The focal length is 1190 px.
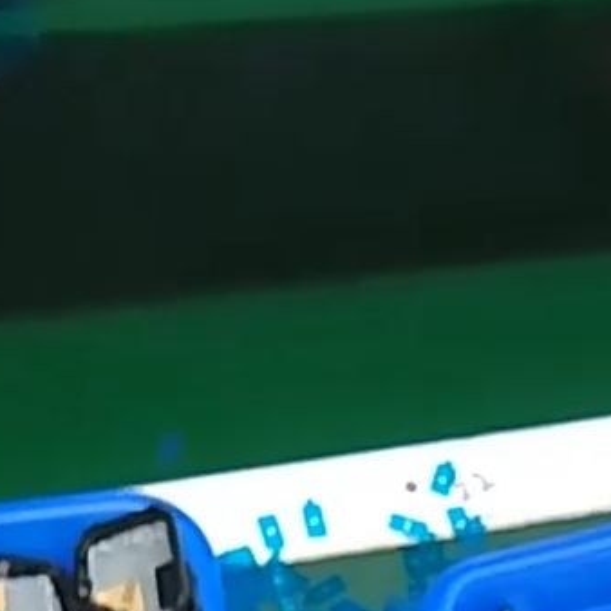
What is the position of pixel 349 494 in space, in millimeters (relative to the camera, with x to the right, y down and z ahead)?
(17, 73, 464)

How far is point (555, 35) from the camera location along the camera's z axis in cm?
162.4

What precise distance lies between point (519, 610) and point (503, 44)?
129.3cm

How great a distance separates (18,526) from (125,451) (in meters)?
0.20

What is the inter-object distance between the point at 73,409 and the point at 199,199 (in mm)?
1124

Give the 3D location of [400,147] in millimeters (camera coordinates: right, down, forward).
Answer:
(137, -230, 1737)

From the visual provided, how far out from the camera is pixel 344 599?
43.8 centimetres

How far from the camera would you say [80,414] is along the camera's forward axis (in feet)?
1.88

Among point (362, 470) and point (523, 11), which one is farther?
point (523, 11)

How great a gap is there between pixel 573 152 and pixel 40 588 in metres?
1.39

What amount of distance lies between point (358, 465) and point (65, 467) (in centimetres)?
16.4

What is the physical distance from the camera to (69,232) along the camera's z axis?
1425 mm

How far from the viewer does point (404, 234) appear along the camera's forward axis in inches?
69.07

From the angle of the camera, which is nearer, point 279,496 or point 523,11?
point 279,496

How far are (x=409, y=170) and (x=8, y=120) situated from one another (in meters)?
0.73

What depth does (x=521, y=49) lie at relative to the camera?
162.1 cm

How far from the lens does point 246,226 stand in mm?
1783

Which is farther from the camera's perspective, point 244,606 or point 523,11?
point 523,11

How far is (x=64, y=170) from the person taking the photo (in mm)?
1322

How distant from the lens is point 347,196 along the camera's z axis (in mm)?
1789

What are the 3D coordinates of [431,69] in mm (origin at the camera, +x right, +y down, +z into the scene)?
(172, -325, 1645)
